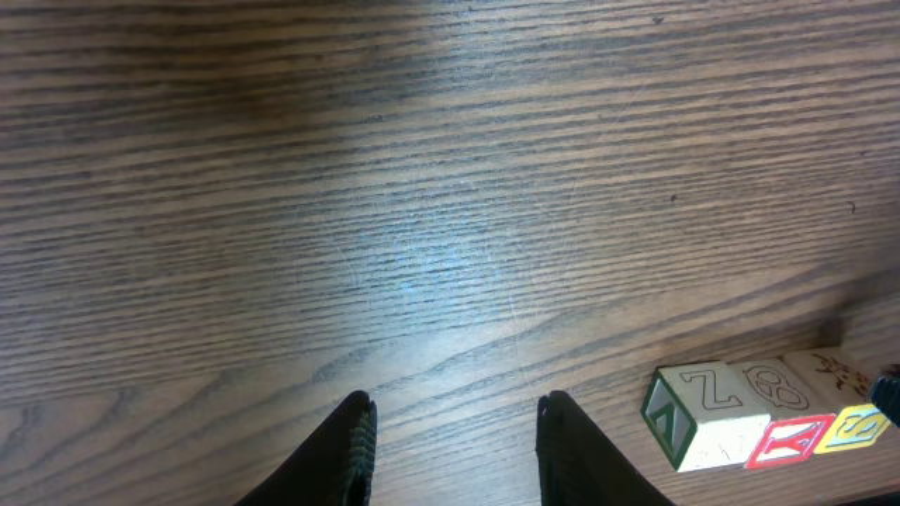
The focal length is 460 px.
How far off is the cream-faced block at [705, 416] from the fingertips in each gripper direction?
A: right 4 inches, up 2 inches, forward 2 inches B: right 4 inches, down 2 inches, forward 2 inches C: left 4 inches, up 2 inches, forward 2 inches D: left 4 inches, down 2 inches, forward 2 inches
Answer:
B: right 4 inches, down 2 inches, forward 2 inches
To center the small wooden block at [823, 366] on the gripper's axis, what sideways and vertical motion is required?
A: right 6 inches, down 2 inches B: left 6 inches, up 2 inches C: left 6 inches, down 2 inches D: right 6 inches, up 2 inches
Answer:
A: right 6 inches, down 2 inches
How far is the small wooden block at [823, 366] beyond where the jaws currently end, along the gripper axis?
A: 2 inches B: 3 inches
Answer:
B: 3 inches
